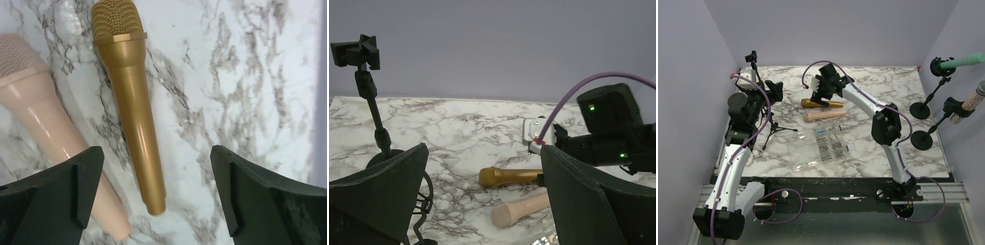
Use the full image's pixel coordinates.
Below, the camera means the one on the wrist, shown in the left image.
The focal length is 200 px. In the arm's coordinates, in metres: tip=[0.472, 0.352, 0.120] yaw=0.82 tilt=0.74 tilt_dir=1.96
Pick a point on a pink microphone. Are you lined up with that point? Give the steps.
Pink microphone: pixel (45, 123)
Where the gripper would land if lowered vertically: (138, 132)
Offset right in the picture ≈ -0.080 m
Offset up in the picture ≈ 0.017 m
Picture right, in the arm's axes = (cos(yaw), sin(yaw)) = (cos(0.82), sin(0.82)) = (0.682, 0.731)
Picture up, in the arm's axes = (-sin(yaw), cos(yaw)) = (-0.731, 0.682)
Move = offset right · picture right + offset up · picture up = -0.080 · (0.682, 0.731) + 0.017 · (-0.731, 0.682) = (-0.067, -0.047) m
New position = tip + move = (0.472, 0.352) + (-0.067, -0.047) = (0.405, 0.305) m
Length of the move = √((-0.067)² + (-0.047)²) = 0.082 m
Lined up (within 0.02 m)? 0.082 ≥ 0.02, so no
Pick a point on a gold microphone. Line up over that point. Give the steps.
Gold microphone: pixel (131, 102)
Where the gripper would land if lowered vertically: (138, 132)
Offset right in the picture ≈ -0.007 m
Offset up in the picture ≈ 0.030 m
Picture right, in the arm's axes = (cos(yaw), sin(yaw)) = (cos(0.82), sin(0.82)) = (0.682, 0.731)
Picture up, in the arm's axes = (-sin(yaw), cos(yaw)) = (-0.731, 0.682)
Move = offset right · picture right + offset up · picture up = -0.007 · (0.682, 0.731) + 0.030 · (-0.731, 0.682) = (-0.027, 0.015) m
New position = tip + move = (0.472, 0.352) + (-0.027, 0.015) = (0.445, 0.367) m
Length of the move = √((-0.027)² + 0.015²) = 0.031 m
Already lined up (within 0.02 m)? 0.031 ≥ 0.02, so no
